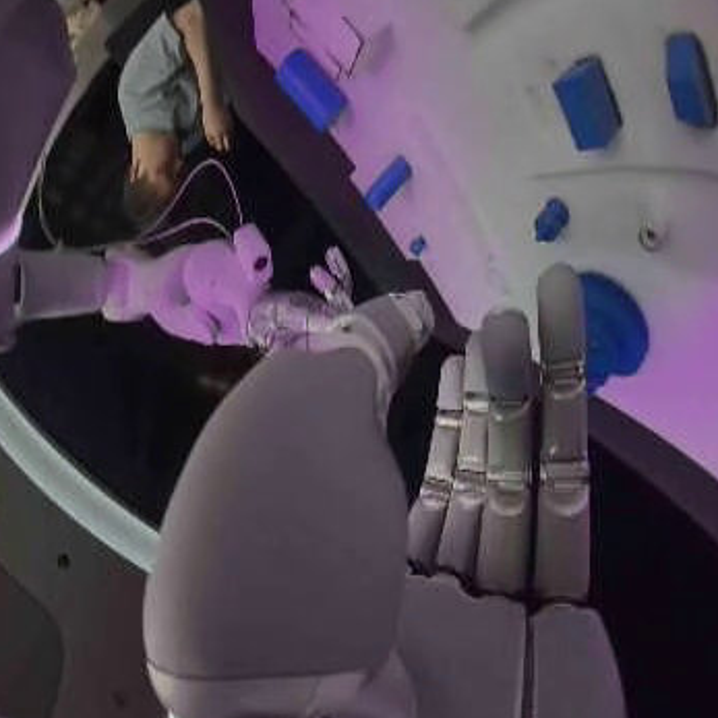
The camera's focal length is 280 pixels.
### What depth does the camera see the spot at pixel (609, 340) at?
117 millimeters

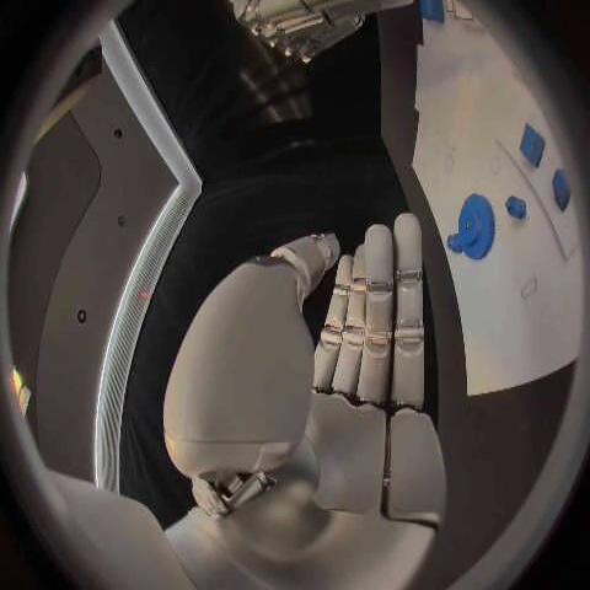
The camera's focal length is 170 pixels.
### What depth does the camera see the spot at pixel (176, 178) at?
1279 millimeters

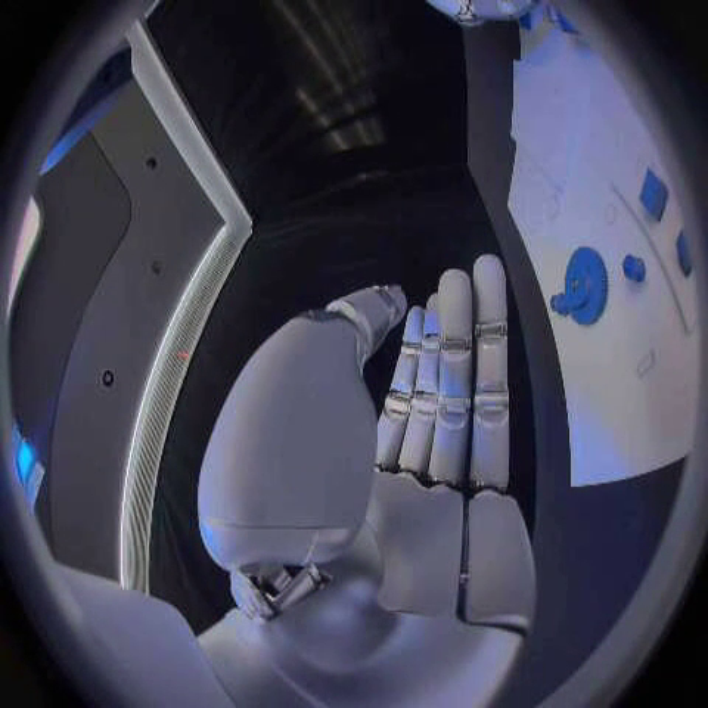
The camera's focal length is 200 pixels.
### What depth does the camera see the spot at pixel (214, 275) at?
1278 millimeters

